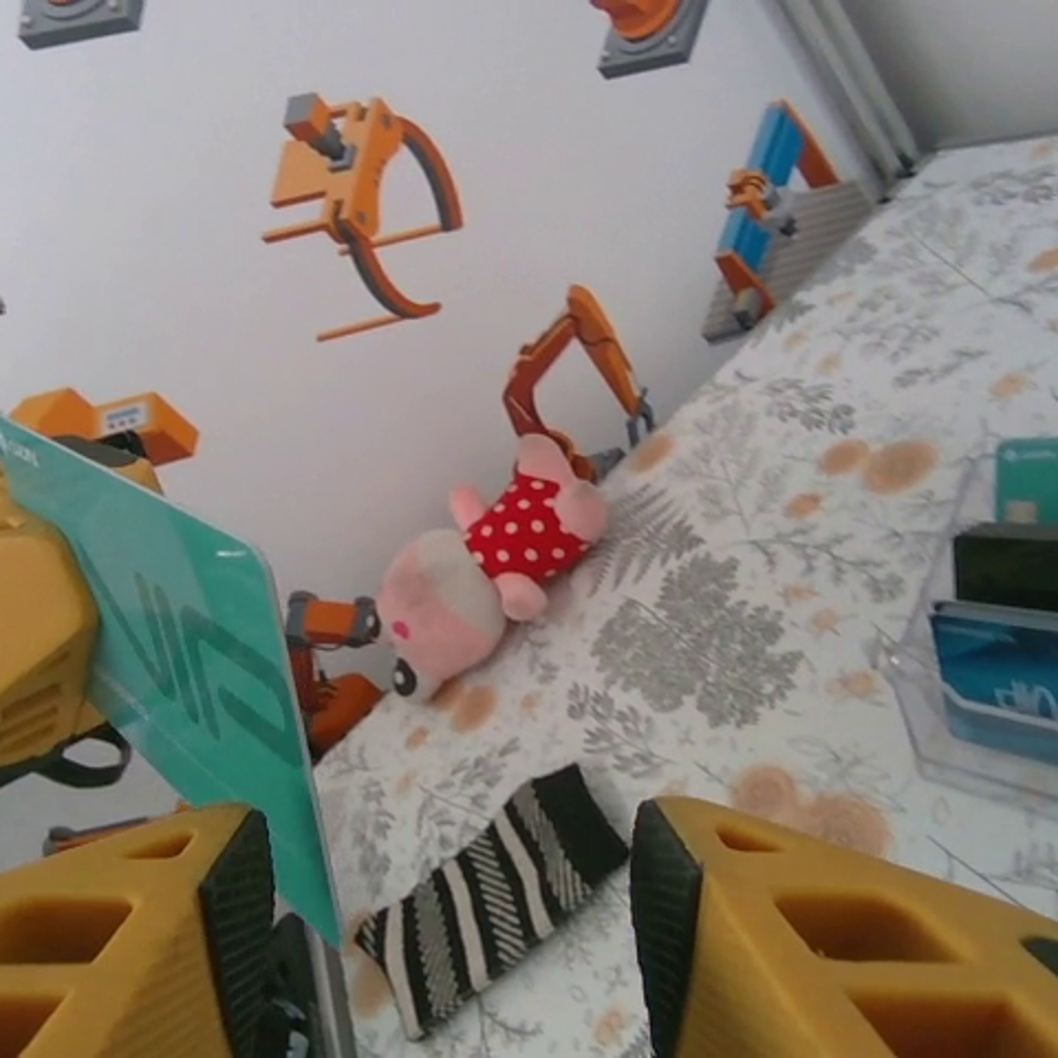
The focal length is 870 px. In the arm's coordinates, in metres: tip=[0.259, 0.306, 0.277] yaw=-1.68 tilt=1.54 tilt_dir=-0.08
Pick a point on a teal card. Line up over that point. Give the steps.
Teal card: at (192, 682)
Where the gripper would land: (452, 843)
Gap right in the picture ≈ -0.023 m
Gap up in the picture ≈ 0.023 m
Picture right, in the arm's axes = (cos(yaw), sin(yaw)) = (cos(-1.68), sin(-1.68)) = (-0.109, -0.994)
Picture up, in the arm's axes = (-sin(yaw), cos(yaw)) = (0.994, -0.109)
Move = gap right × picture right + gap up × picture up = -0.023 × (-0.109, -0.994) + 0.023 × (0.994, -0.109) = (0.025, 0.020) m
Goal = tip + move = (0.259, 0.306) + (0.025, 0.020) = (0.284, 0.326) m
Length of the move = √(0.025² + 0.020²) = 0.032 m
Lined up already (within 0.02 m)? 0.032 ≥ 0.02, so no
